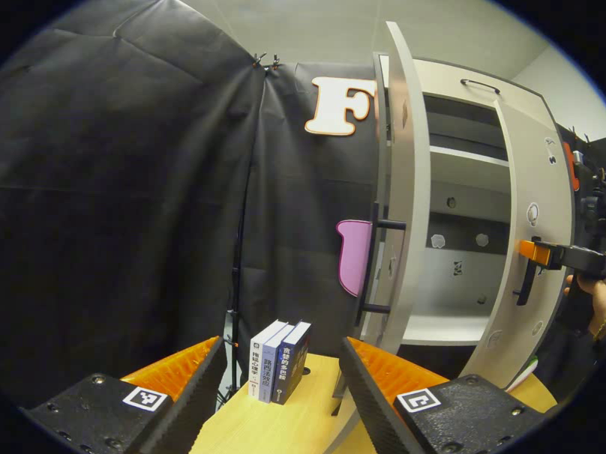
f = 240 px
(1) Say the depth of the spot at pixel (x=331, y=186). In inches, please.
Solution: 30.1 inches.
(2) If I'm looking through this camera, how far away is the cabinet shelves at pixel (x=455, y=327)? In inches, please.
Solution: 17.6 inches.
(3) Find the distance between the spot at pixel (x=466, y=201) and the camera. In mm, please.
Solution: 604 millimeters.
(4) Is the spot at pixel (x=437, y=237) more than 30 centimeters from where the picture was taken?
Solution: Yes.
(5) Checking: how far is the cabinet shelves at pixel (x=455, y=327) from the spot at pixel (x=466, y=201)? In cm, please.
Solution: 41.2 centimeters.
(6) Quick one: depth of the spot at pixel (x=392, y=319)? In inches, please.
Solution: 7.5 inches.
